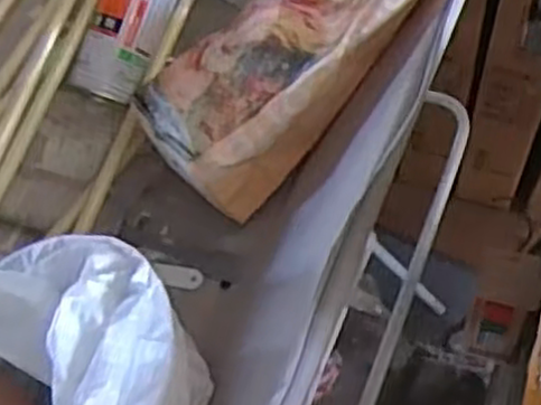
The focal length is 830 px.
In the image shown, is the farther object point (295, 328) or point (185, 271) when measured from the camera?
point (185, 271)

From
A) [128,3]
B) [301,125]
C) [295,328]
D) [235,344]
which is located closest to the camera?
[295,328]

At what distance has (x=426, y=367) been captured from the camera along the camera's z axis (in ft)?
4.414

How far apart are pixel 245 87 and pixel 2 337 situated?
0.898 feet

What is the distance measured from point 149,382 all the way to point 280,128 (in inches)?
9.73

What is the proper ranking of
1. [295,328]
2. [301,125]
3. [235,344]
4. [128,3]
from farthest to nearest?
[128,3] > [301,125] > [235,344] > [295,328]

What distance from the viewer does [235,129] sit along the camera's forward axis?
0.690m

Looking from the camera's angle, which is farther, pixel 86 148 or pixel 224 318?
pixel 86 148

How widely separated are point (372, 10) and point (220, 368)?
315 mm

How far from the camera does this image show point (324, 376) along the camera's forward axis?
1370 millimetres

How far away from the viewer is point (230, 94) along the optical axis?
2.362 ft

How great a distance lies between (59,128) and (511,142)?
830mm

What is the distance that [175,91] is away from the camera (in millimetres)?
744

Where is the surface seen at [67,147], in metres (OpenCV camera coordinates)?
(-0.195, -0.054, 0.860)

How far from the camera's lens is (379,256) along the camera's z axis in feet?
4.443

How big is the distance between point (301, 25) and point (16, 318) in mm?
335

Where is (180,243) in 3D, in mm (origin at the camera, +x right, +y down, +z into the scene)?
(-80, 38, 790)

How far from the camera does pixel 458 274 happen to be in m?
1.459

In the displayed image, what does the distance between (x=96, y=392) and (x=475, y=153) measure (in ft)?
3.450

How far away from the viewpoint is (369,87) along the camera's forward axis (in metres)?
0.761

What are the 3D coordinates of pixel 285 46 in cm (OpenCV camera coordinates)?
(1.4, -13.5, 72.7)

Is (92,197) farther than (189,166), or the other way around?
(92,197)

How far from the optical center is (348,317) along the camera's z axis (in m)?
1.349
